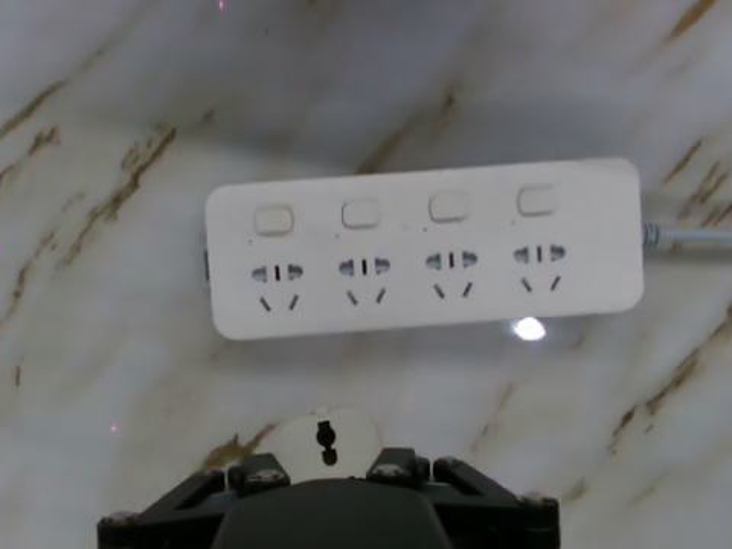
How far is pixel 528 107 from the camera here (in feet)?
1.18

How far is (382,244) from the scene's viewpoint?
0.33 meters

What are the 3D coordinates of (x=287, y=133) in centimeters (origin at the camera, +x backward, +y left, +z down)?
(-35.4, 4.0, -7.3)

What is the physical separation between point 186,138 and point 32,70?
84 millimetres

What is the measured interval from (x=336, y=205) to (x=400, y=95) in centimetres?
7.3

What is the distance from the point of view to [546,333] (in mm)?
365

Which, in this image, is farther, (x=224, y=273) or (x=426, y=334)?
(x=426, y=334)

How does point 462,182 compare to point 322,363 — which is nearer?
point 462,182

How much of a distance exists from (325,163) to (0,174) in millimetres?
166

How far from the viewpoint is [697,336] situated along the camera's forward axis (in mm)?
370

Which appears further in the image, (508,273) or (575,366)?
(575,366)

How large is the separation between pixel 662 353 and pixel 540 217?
0.11 m

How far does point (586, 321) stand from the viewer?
0.37m

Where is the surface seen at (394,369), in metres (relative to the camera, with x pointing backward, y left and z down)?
(-0.362, -0.015, 0.050)

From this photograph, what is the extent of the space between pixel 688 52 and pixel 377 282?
20.1 cm

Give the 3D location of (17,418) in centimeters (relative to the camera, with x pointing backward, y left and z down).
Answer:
(-35.2, 18.2, 7.5)

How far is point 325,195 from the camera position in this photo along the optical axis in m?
0.33

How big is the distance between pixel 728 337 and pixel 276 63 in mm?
275

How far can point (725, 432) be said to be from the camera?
0.37m

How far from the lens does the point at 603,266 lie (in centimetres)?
33.5

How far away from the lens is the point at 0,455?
0.35 metres
